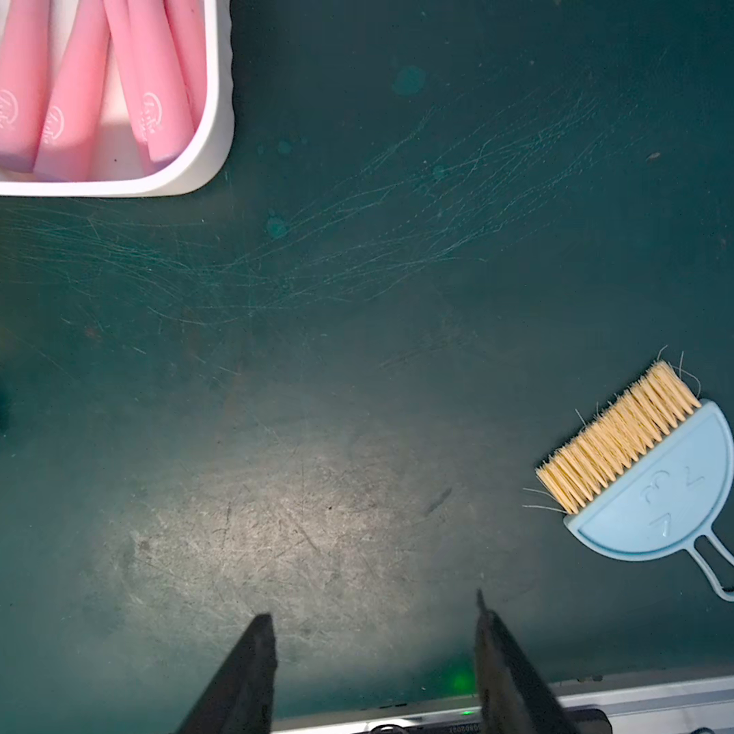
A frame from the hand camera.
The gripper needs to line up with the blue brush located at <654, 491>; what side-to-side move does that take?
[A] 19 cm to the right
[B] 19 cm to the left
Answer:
[A] 19 cm to the right
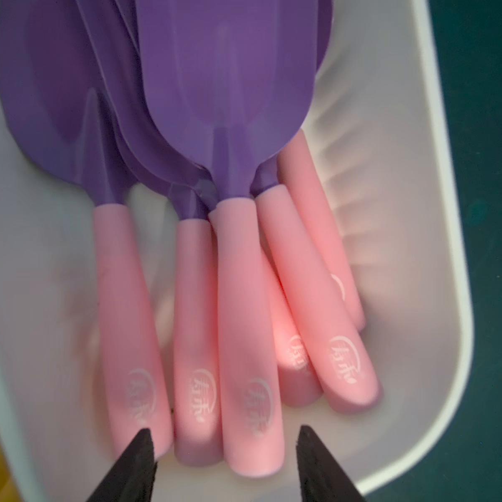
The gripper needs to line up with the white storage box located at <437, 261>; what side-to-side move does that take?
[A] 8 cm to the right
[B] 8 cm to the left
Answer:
[A] 8 cm to the right
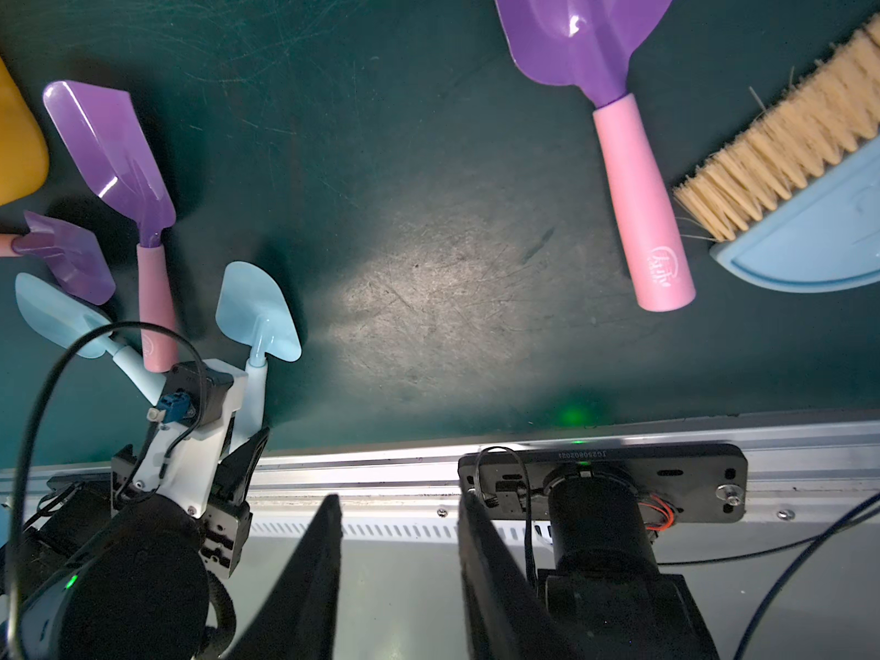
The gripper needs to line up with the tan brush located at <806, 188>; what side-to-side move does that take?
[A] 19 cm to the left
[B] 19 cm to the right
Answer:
[B] 19 cm to the right
